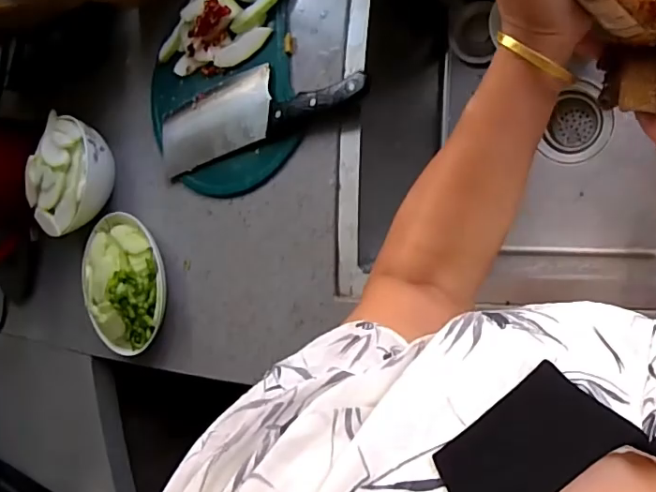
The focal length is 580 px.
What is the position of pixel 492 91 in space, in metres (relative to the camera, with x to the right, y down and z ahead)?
(0.094, -0.093, 0.330)

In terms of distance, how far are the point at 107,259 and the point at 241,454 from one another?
54.1 centimetres

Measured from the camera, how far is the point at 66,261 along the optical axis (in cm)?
81.9

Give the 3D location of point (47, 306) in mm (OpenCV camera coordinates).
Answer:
(-469, 84, 856)

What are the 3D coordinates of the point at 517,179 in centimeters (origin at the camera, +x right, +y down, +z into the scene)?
(11.9, -4.3, 35.3)

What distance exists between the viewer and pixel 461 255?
1.223ft

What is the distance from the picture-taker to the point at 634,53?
30.9 cm

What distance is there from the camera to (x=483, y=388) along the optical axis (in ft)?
0.781

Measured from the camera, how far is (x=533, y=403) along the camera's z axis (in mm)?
223

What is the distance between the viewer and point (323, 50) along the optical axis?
0.603 metres

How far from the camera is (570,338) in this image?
0.882 feet

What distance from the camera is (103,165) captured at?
72.7 centimetres

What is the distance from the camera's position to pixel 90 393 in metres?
0.837
